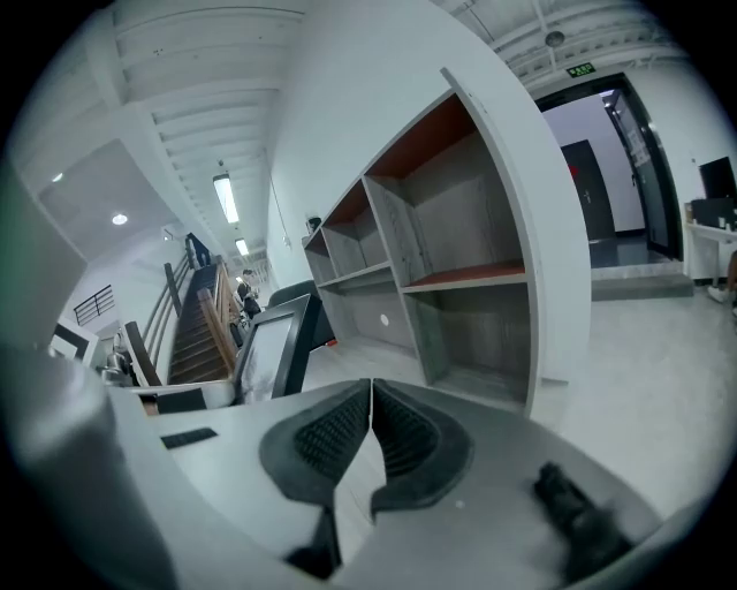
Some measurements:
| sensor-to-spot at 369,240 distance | 0.6 m |
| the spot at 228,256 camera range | 3.4 m |
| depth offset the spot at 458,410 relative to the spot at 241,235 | -3.3 m |
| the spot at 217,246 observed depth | 2.9 m |
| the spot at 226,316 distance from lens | 2.7 m |
